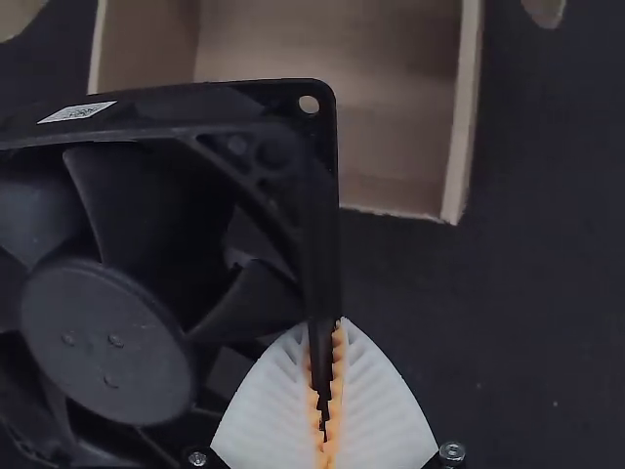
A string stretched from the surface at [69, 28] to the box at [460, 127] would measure 31.7 cm.
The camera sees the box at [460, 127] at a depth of 18.1 cm.
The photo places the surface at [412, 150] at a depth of 27.8 cm.
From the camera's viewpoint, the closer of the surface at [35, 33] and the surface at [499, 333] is the surface at [499, 333].
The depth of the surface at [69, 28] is 34.1 cm.
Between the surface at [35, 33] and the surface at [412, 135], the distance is 32.1 cm.
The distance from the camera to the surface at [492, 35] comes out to 25.3 cm.
